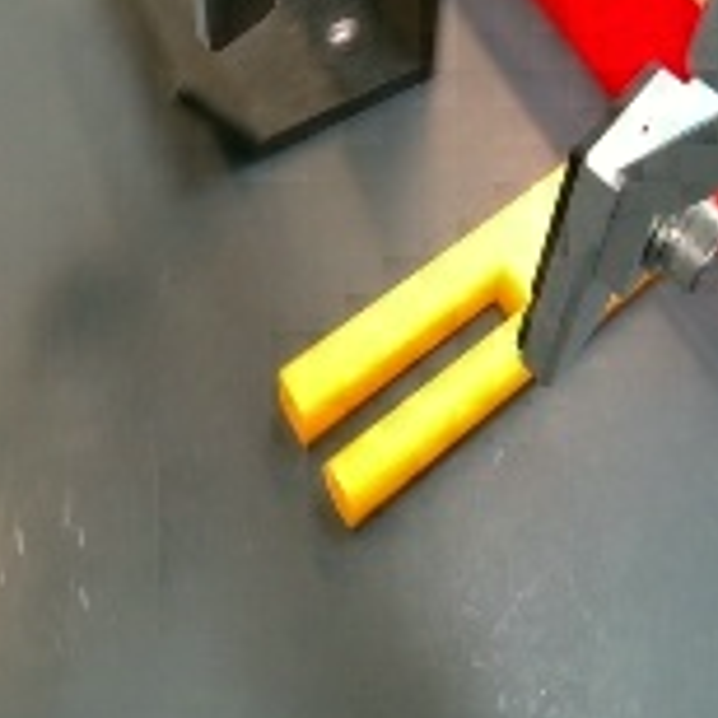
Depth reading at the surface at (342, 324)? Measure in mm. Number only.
238
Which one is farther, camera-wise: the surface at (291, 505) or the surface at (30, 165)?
surface at (30, 165)
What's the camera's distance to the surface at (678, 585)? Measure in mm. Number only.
205
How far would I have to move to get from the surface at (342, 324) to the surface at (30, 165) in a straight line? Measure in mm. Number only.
129
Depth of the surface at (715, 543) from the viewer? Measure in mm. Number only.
210
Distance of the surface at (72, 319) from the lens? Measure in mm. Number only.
236
